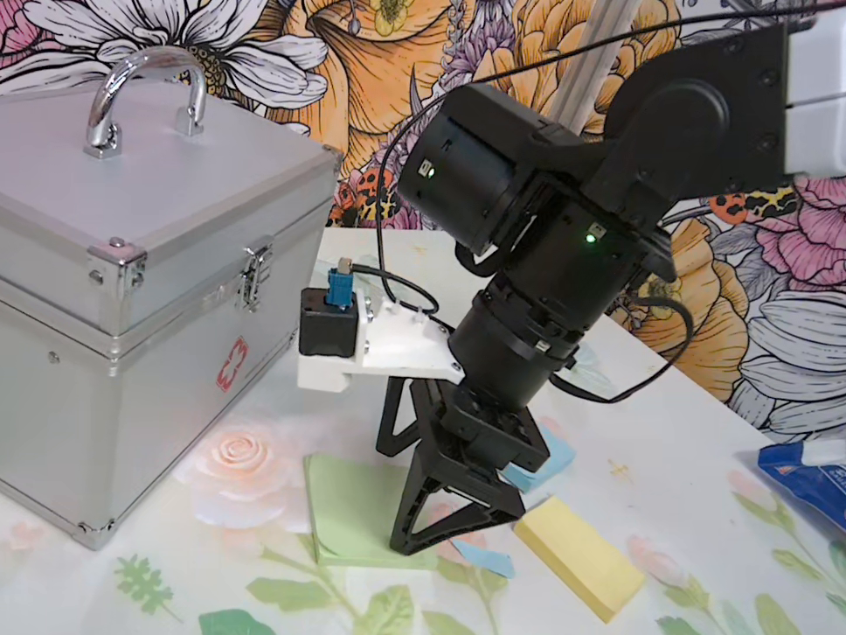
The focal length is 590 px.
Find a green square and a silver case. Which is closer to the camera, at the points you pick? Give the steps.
Green square: pixel (351, 491), depth ≈ 39.5 cm
Silver case: pixel (49, 370), depth ≈ 26.2 cm
Compare the depths: 26.2 < 39.5
Closer to the camera: silver case
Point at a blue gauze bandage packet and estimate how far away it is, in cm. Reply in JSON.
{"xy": [812, 472], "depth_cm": 54.4}
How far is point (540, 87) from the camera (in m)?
0.830
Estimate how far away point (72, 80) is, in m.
0.522
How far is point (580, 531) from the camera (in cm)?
41.6
